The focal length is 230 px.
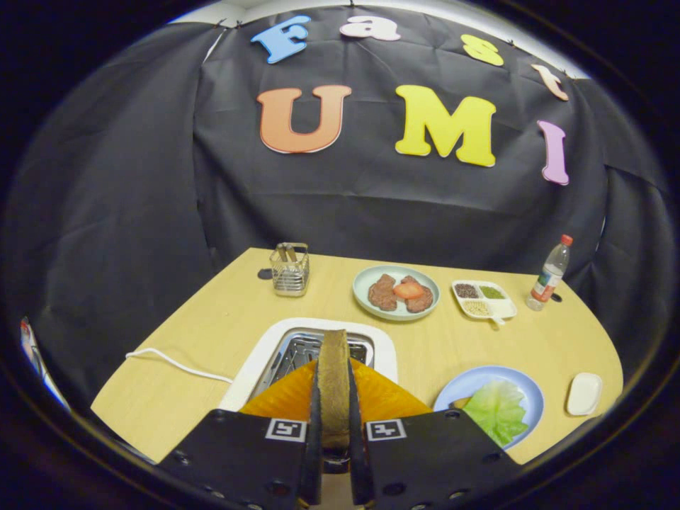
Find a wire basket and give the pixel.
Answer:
(290, 268)

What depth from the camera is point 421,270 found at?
0.647 metres

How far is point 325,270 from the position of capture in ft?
2.066

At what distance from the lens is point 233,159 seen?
667 mm

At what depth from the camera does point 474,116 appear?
52.8 cm

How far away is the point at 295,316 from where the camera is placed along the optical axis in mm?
433

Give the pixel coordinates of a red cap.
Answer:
(567,240)

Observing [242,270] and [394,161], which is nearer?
[242,270]

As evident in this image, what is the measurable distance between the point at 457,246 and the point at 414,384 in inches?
23.93

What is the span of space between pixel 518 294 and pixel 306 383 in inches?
26.72

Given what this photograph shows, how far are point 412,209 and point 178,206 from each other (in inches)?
31.32

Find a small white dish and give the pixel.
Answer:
(584,394)

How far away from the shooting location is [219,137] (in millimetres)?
622

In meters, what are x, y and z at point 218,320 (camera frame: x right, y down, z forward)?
(-0.241, 0.147, 0.387)

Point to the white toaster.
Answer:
[250, 372]

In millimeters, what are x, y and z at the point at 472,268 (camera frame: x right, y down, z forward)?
(503, 54, 764)

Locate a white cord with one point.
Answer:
(176, 363)

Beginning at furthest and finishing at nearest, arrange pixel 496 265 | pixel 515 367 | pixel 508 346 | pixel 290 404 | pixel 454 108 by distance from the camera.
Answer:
1. pixel 496 265
2. pixel 454 108
3. pixel 508 346
4. pixel 515 367
5. pixel 290 404

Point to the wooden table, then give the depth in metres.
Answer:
(200, 333), 0.344 metres

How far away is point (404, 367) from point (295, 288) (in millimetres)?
289

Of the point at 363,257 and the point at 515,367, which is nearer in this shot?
the point at 515,367

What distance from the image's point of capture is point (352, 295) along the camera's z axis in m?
0.514

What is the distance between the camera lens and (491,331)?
38.0cm
